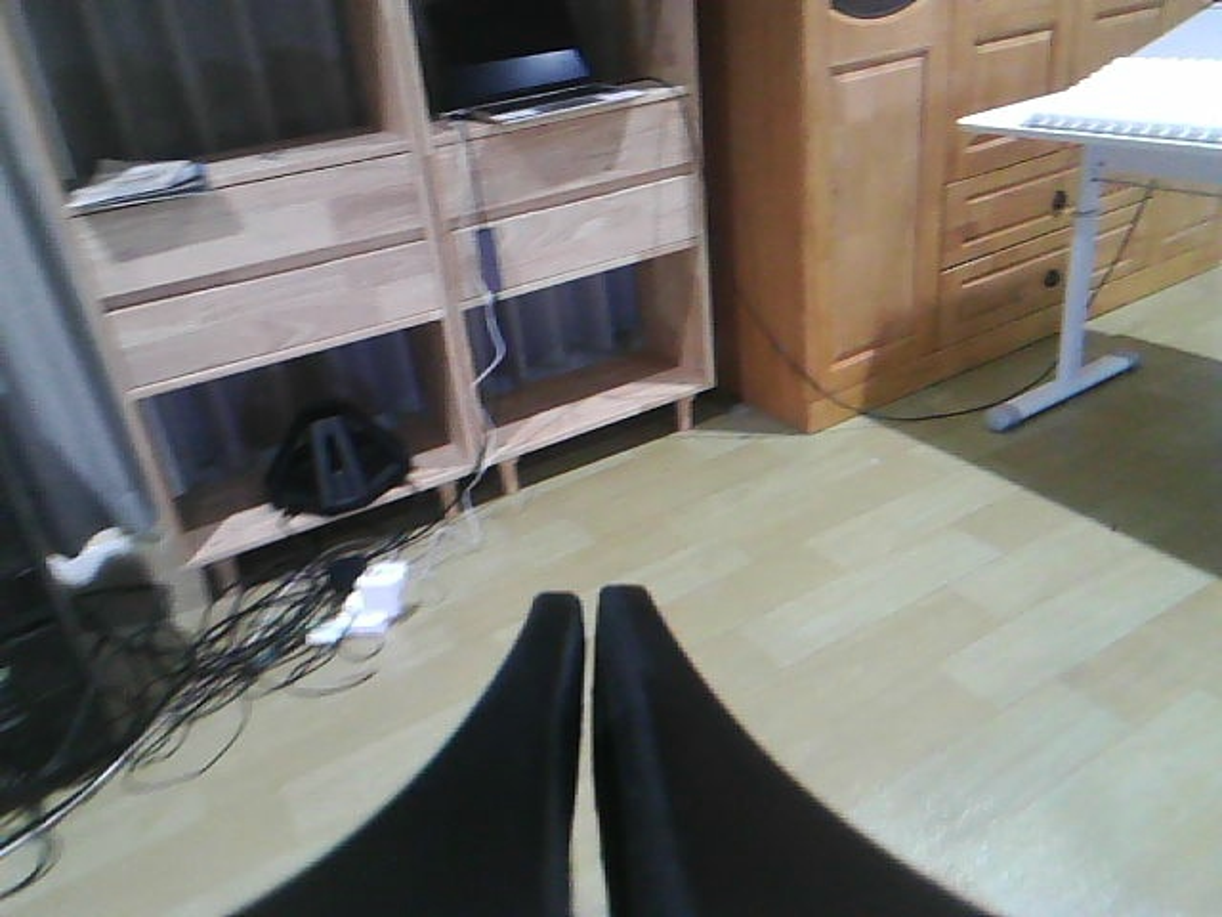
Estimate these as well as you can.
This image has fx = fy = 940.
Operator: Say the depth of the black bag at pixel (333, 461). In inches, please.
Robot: That's 71.7 in.
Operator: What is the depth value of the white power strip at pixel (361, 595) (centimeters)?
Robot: That's 167.7 cm.
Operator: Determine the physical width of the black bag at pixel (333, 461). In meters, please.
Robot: That'd be about 0.223 m.
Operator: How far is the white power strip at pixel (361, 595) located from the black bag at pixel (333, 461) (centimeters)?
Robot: About 28.5 cm, straight-line.
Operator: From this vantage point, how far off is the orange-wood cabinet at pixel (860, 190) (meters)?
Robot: Its depth is about 1.944 m.
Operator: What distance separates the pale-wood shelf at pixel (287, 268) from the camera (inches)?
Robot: 63.8 in, roughly.
